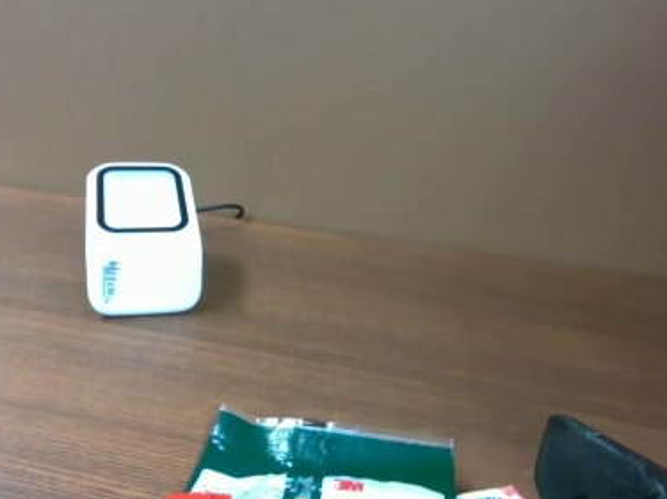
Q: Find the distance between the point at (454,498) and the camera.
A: 30.2cm.
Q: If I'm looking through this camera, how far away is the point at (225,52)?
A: 56.8cm.
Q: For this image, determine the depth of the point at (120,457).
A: 31.7cm.
